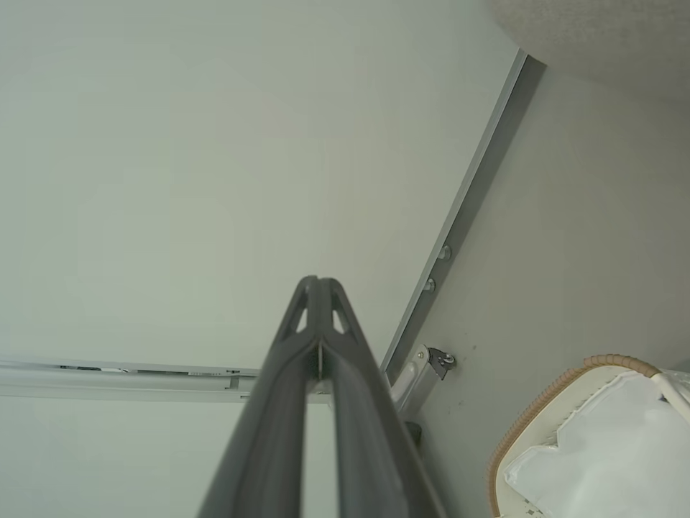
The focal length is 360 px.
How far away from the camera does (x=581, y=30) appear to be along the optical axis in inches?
9.87

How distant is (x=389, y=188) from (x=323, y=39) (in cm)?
29.3

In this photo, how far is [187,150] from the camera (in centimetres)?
60.3

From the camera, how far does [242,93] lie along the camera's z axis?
1.883ft

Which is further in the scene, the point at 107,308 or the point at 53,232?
the point at 107,308

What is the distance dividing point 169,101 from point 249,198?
0.217 meters

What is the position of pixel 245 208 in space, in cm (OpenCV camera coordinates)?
(-19.8, -10.1, 68.4)

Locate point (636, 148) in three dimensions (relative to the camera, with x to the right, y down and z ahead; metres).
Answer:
(0.394, -0.150, 0.503)

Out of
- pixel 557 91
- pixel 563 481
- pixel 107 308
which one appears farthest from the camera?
pixel 107 308

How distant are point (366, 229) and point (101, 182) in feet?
1.723

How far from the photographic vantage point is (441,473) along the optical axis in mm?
822

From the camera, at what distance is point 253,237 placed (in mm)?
721

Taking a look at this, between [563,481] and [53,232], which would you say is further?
[53,232]

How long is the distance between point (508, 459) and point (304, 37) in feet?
2.223

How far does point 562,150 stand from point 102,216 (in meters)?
0.832

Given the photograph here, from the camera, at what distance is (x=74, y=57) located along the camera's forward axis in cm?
49.1

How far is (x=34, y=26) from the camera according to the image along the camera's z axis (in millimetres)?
458

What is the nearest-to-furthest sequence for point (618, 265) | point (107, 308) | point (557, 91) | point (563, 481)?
point (563, 481) < point (618, 265) < point (557, 91) < point (107, 308)

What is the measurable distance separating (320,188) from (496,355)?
471 mm

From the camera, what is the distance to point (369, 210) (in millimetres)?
739

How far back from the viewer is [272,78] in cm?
57.1

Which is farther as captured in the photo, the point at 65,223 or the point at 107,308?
the point at 107,308

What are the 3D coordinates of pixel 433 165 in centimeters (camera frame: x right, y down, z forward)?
(17.1, -18.4, 70.9)
